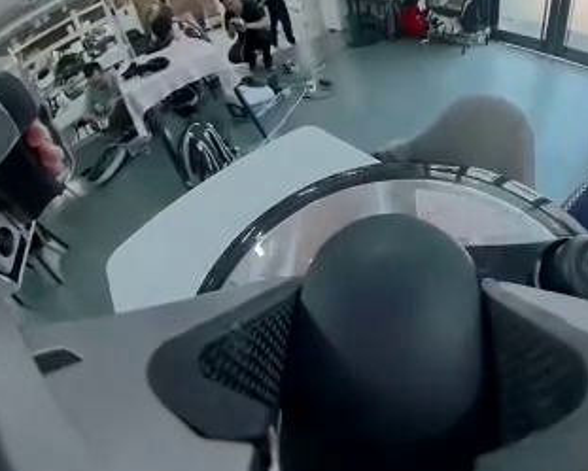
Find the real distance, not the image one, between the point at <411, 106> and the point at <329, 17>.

approximately 12.1 ft

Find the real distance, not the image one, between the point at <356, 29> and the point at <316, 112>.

approximately 8.0 ft

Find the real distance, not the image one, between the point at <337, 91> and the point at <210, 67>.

approximately 4.8 ft

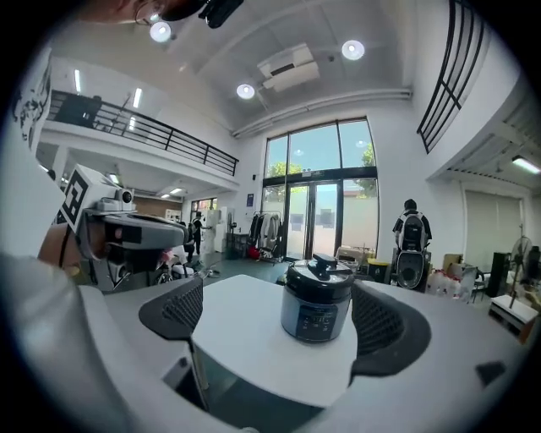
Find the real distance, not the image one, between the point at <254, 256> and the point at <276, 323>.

approximately 15.0 ft

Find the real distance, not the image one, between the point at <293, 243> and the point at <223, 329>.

approximately 14.6 ft

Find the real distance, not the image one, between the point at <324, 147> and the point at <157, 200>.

approximately 32.7 ft

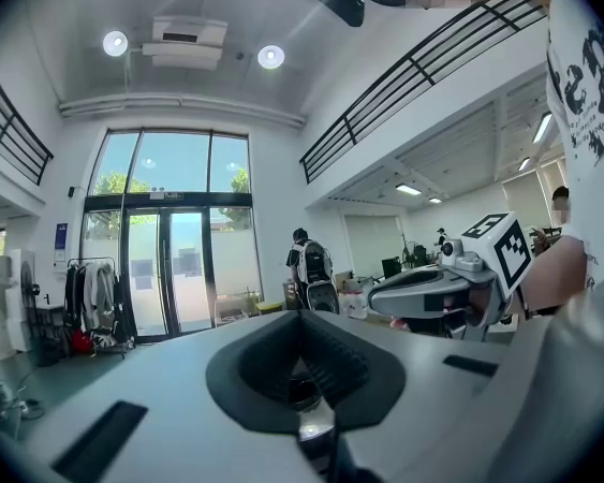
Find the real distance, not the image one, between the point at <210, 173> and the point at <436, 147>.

approximately 18.0 ft

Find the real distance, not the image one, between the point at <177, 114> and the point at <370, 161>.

approximately 17.2 ft

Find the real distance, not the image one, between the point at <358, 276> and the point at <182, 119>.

approximately 24.2 ft

